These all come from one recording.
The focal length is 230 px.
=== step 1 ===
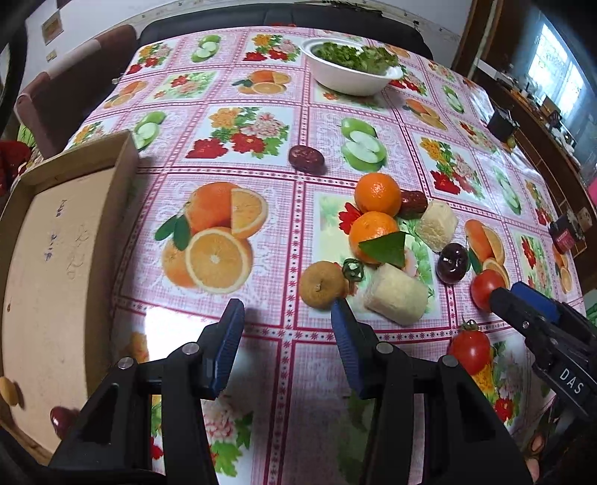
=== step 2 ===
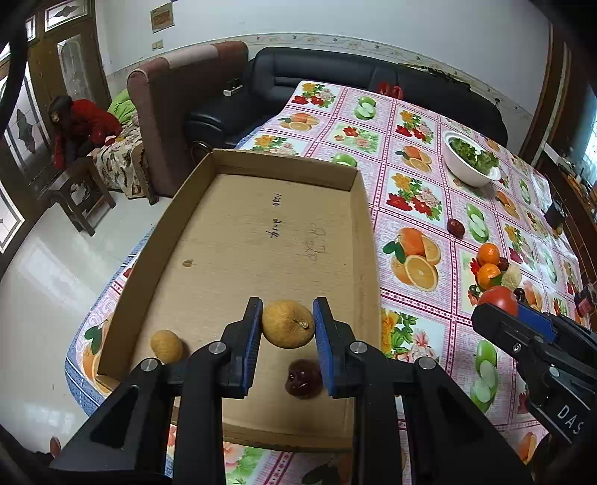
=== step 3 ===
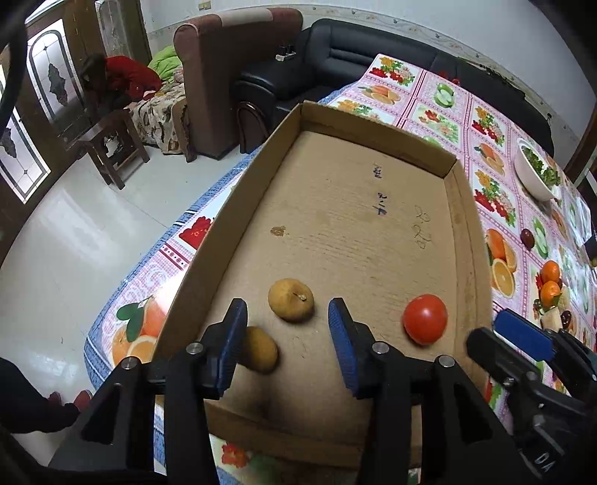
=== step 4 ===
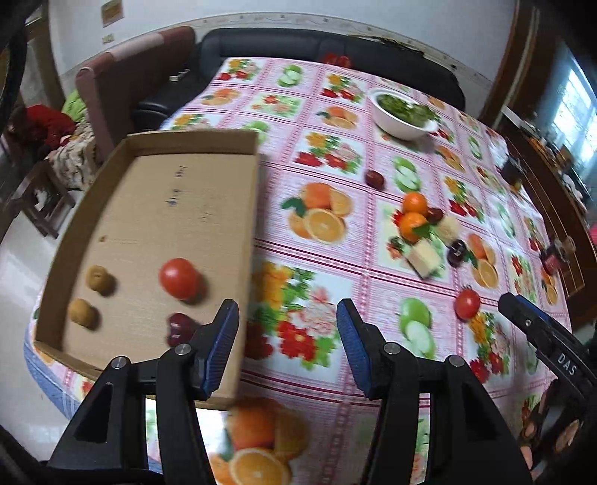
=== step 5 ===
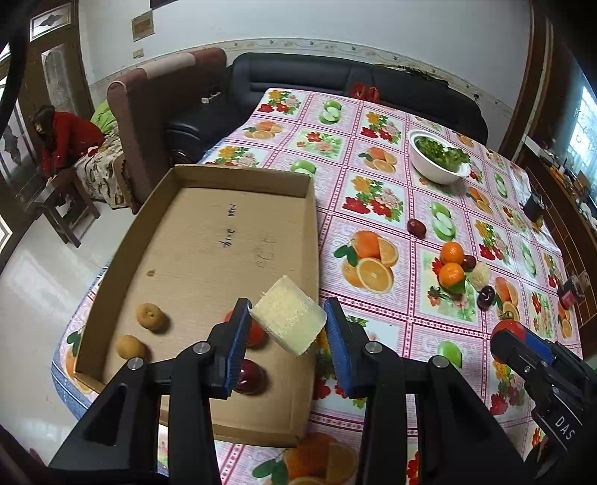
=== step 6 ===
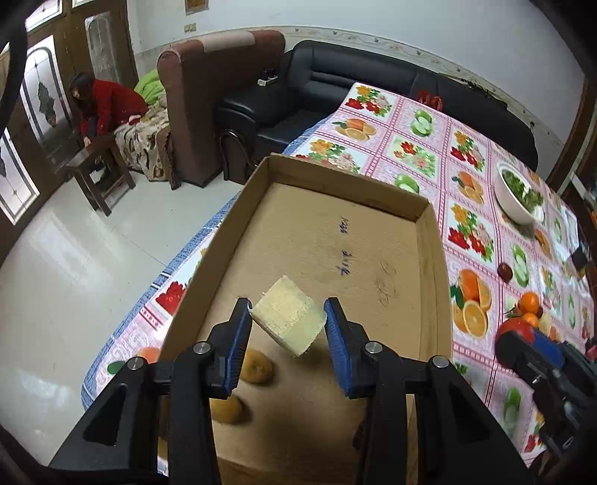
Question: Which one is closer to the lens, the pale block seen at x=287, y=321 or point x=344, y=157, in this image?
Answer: It looks like the pale block seen at x=287, y=321 is nearer.

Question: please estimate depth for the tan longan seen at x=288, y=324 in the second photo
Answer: Maybe 10.3 centimetres.

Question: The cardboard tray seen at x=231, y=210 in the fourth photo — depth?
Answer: Somewhere near 24.3 centimetres.

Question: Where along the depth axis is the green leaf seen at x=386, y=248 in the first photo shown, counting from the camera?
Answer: Estimated at 12.5 centimetres.

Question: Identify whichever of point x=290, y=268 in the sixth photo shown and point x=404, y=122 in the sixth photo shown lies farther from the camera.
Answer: Point x=404, y=122 in the sixth photo shown sits farther back.

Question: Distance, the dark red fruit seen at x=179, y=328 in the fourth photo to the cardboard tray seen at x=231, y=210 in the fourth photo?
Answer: roughly 13.8 centimetres

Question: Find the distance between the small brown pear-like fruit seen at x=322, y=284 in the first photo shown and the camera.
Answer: I'd estimate 12.5 centimetres.

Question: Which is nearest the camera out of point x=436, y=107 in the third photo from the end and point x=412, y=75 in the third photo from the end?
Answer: Going with point x=436, y=107 in the third photo from the end.

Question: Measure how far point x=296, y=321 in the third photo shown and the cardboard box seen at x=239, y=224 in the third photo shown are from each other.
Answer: Straight line: 8.3 centimetres.

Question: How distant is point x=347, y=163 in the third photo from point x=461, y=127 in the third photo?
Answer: Estimated: 32.8 centimetres.

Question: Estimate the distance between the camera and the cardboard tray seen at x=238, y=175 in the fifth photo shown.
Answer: That's 30.7 centimetres.

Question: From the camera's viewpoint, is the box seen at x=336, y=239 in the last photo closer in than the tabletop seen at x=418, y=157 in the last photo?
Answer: yes

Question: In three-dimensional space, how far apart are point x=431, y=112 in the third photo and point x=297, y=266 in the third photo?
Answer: It's about 42.2 centimetres.

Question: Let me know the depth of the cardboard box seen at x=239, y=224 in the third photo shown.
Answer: Roughly 17.3 centimetres from the viewpoint.

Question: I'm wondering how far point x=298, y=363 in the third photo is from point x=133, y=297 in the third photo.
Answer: Around 13.6 centimetres.

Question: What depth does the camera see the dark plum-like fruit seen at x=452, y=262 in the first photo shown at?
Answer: The camera is 13.4 centimetres from the dark plum-like fruit seen at x=452, y=262 in the first photo shown.

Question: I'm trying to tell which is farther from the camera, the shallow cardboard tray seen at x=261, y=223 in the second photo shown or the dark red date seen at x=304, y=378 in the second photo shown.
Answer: The shallow cardboard tray, it's more distant.

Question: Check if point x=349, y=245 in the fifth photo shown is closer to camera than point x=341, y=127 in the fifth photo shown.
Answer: yes

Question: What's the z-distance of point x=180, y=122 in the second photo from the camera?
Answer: Somewhere near 111.7 centimetres.

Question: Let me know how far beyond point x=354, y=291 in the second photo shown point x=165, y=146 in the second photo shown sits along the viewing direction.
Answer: About 90.3 centimetres.

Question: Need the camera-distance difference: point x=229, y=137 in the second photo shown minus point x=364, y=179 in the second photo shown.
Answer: 82.4 centimetres, approximately.

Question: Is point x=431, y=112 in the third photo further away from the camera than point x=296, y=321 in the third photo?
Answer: yes

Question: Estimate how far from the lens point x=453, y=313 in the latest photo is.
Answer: 19.4 centimetres, roughly.

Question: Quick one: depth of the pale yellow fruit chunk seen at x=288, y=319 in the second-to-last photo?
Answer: I'd estimate 10.5 centimetres.

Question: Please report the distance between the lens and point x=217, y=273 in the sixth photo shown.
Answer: Somewhere near 19.5 centimetres.

